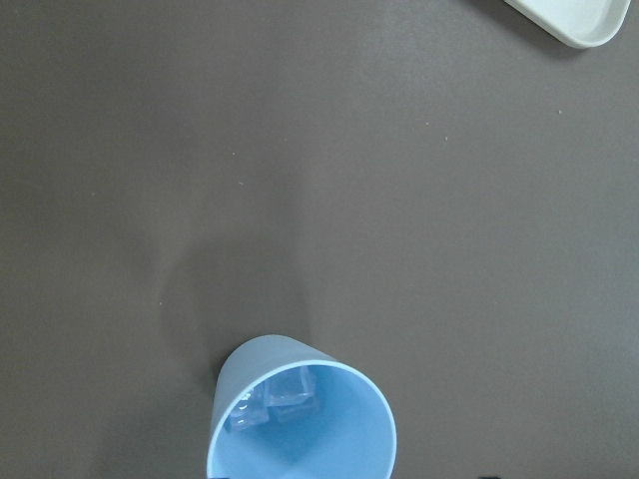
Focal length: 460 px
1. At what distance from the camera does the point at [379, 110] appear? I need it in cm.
27.2
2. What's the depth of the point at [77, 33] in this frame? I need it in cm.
22.4
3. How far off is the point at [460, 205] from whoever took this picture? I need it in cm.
29.2
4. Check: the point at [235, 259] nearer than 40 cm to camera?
Yes.
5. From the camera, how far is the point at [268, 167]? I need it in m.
0.254
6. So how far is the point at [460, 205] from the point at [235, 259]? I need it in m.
0.144
